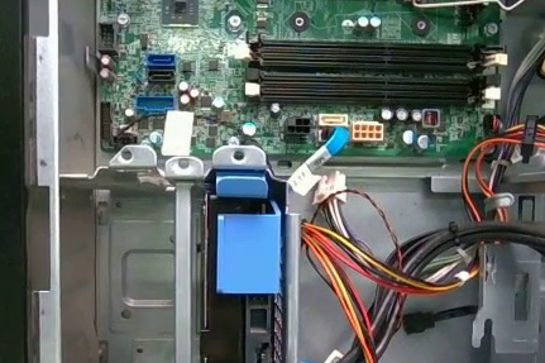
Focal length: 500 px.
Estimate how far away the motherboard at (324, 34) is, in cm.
30.4
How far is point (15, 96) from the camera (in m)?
0.144
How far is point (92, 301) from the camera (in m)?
0.304
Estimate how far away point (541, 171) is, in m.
0.270
